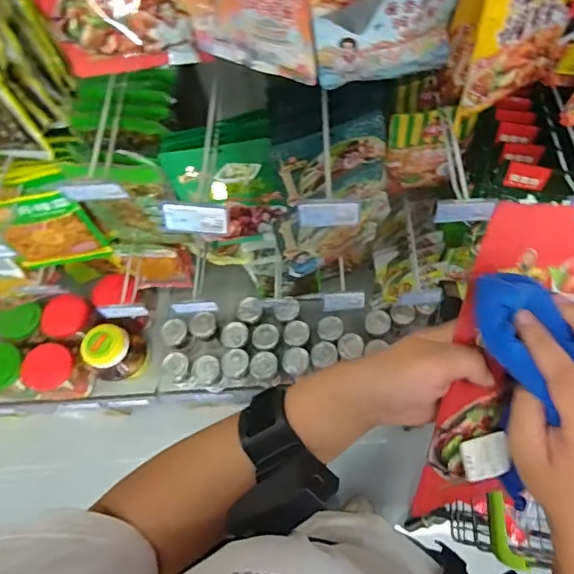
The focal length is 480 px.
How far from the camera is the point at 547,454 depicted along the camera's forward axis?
26.6cm

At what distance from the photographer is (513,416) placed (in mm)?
282

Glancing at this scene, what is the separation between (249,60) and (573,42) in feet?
1.290

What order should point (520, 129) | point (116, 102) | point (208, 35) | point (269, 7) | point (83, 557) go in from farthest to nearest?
1. point (116, 102)
2. point (520, 129)
3. point (208, 35)
4. point (269, 7)
5. point (83, 557)

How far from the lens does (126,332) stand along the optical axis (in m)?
1.223

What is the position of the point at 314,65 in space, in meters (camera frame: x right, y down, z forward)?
(0.032, -0.242, 0.504)

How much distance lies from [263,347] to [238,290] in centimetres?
28.8

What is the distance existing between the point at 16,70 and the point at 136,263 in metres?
0.424

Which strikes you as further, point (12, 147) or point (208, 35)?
point (12, 147)

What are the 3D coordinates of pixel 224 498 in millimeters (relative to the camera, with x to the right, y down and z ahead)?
(-37, 142, 356)

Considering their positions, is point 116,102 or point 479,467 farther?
point 116,102

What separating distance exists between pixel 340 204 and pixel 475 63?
0.236 meters

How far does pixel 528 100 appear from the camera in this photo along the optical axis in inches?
27.15

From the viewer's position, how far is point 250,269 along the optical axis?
1.101 m

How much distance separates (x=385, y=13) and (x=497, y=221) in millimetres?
296

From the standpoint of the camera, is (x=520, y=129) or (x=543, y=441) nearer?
(x=543, y=441)

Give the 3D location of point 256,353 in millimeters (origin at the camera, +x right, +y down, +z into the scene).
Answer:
(-60, 155, 1220)

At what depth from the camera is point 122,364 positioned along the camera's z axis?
4.085ft

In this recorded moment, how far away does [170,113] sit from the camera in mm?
786

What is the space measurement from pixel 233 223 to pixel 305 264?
0.463 ft

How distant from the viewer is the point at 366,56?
0.484m

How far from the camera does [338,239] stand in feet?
2.709

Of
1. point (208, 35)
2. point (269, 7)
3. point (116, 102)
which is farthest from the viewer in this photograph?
point (116, 102)
